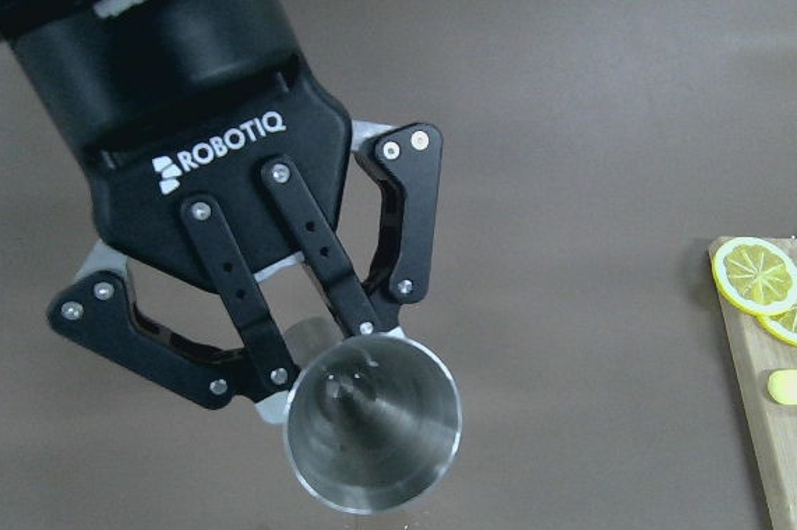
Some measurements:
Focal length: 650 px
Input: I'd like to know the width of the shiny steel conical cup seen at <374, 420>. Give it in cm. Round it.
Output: 5
